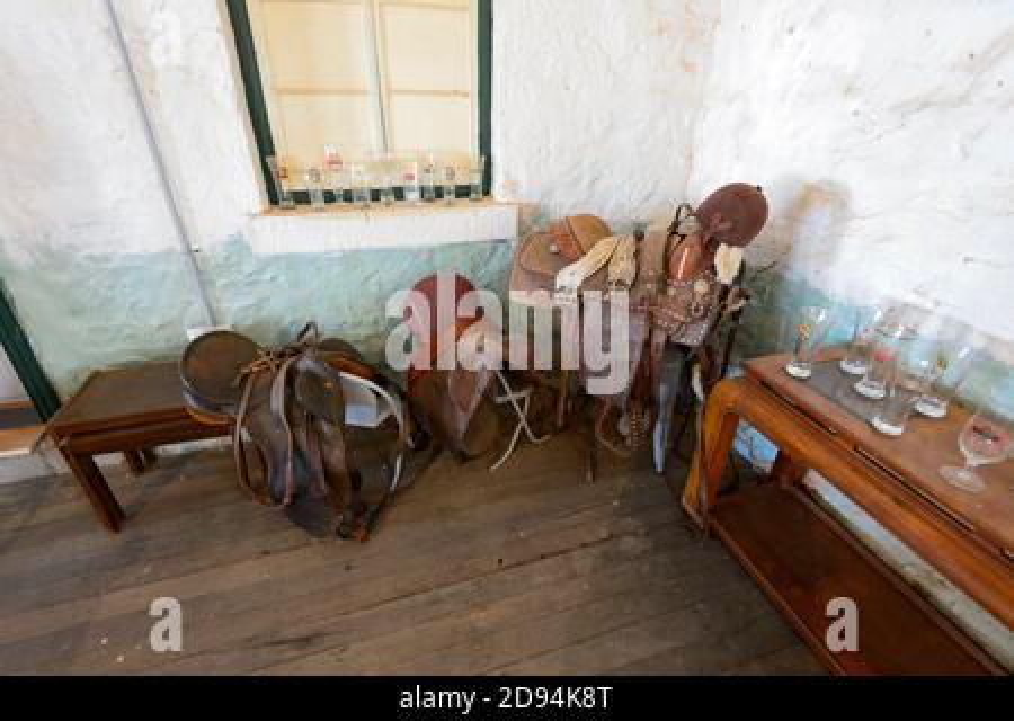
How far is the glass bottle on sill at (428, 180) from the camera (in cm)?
184.0
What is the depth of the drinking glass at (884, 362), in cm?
121.1
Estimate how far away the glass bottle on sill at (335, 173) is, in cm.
174.0
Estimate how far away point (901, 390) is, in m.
1.139
